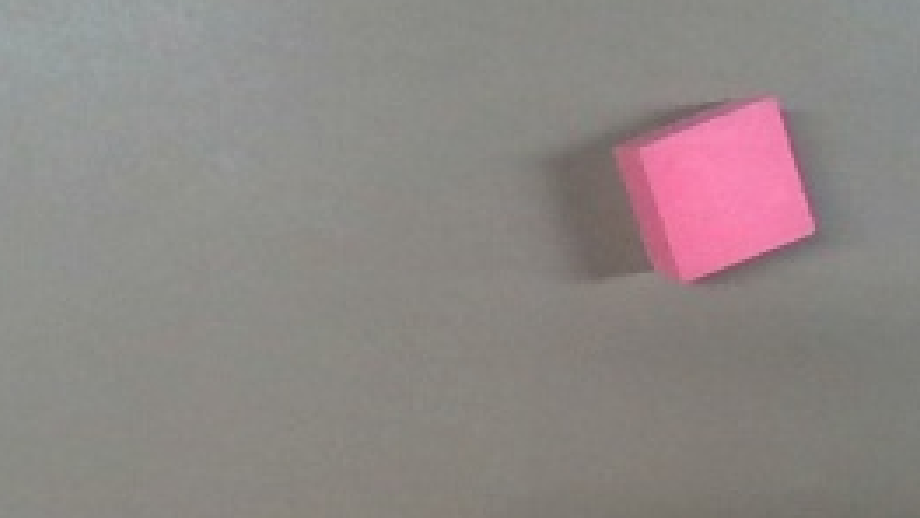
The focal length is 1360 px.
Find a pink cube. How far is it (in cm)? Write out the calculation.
Location: (718, 190)
Opposite edges: (638, 216), (791, 165)
Span in pixels = sqrt((791 - 638)**2 + (216 - 165)**2) = 161 px
Physical span ~ 6.5 cm
Distance = focal length * physical span / span in pixels = 1360 * 6.5 / 161 = 54.9 cm
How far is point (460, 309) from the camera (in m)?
0.624
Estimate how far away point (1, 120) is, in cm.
60.1
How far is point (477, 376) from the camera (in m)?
0.631
